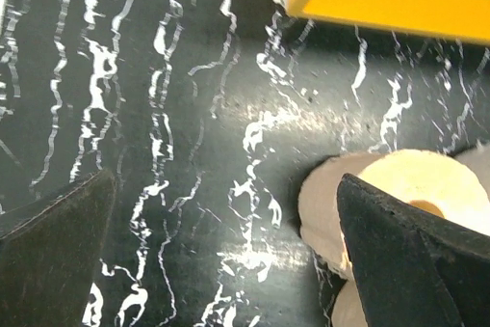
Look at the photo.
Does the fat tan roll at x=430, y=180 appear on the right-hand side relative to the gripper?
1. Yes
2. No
1

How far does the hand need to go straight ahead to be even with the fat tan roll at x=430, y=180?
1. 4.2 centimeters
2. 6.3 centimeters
2

